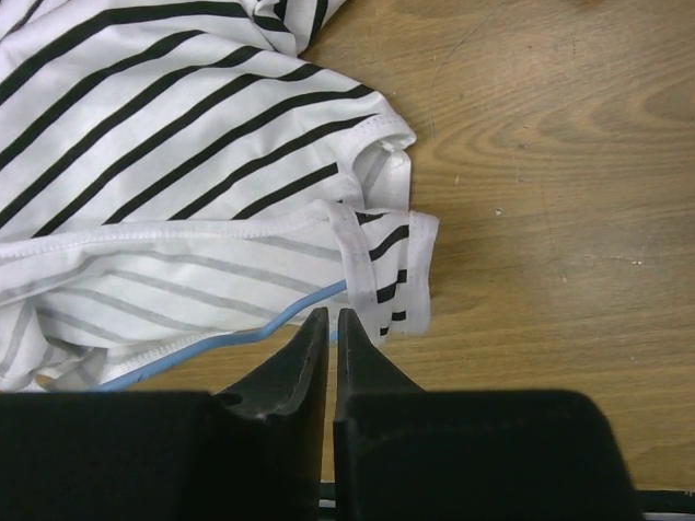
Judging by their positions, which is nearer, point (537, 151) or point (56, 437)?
point (56, 437)

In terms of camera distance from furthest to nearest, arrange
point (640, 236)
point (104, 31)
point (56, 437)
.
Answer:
point (640, 236)
point (104, 31)
point (56, 437)

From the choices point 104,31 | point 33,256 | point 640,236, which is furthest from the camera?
point 33,256

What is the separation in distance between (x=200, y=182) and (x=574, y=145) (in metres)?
0.18

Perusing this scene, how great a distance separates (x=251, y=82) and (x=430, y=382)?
0.18m

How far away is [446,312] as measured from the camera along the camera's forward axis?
224mm

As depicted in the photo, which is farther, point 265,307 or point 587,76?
point 265,307

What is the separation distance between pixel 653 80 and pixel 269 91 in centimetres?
16.5

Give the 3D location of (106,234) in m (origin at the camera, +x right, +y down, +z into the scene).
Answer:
(-0.123, -0.013, 0.219)

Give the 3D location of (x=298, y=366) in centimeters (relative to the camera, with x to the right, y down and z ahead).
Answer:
(-1.1, 2.3, 9.4)

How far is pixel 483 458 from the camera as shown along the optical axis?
0.03m

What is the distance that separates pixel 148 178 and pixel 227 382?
0.14 meters

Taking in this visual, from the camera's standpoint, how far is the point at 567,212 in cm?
19.7

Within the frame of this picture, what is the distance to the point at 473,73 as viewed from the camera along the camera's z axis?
0.19 metres

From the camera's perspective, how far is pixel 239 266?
0.22 metres

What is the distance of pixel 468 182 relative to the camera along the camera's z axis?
0.20m

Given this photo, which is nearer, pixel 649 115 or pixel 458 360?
pixel 649 115

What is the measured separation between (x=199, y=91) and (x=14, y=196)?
11.7cm

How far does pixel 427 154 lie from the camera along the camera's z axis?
0.21m

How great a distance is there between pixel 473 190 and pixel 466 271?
0.133ft

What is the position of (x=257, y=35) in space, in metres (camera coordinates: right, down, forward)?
(-0.038, -0.096, 0.182)

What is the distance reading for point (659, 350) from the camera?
0.659 feet

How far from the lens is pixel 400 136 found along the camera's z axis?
191 millimetres
